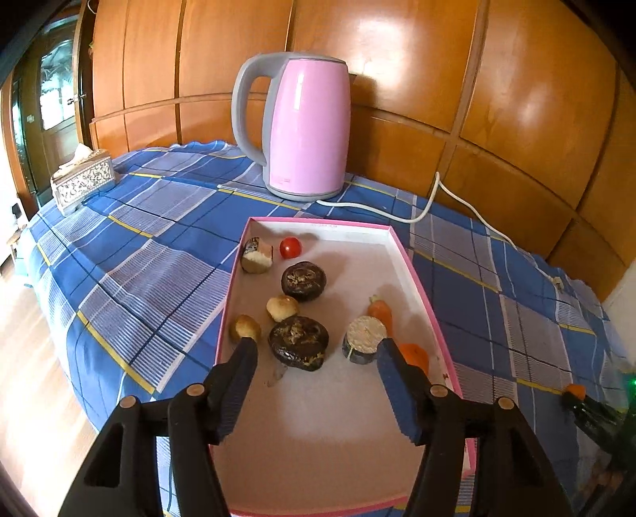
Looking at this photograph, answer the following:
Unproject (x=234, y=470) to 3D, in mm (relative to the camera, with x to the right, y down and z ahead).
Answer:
(-56, 134, 123)

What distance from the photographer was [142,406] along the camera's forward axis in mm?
62

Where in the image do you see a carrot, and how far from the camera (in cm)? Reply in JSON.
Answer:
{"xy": [381, 311], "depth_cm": 21.6}

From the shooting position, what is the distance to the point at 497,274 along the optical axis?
0.335 meters

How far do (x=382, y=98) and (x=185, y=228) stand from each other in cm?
43.5

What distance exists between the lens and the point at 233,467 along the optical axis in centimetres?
12.4

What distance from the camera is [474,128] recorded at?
340 millimetres

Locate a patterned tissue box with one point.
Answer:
(82, 180)

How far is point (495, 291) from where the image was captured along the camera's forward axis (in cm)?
30.6

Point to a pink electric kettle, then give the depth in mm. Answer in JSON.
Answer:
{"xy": [306, 127], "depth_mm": 301}

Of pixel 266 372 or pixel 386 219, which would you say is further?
pixel 386 219

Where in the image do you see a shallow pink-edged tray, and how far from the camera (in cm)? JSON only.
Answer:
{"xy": [424, 303], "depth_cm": 22.0}

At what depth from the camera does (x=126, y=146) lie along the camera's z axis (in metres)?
0.678

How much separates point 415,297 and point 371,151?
368 millimetres

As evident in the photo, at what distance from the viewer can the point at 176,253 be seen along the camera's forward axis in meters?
0.269

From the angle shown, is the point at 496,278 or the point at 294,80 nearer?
the point at 294,80

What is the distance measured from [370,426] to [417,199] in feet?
1.422

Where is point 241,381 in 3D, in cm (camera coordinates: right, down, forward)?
(-3.0, 4.1, 8.8)

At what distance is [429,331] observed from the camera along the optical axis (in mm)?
207

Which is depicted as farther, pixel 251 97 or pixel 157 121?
pixel 157 121

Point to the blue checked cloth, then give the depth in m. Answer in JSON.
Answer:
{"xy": [159, 239], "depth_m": 0.288}

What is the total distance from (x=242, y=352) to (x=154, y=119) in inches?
35.49

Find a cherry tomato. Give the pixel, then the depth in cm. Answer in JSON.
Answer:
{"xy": [290, 247], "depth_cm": 26.8}
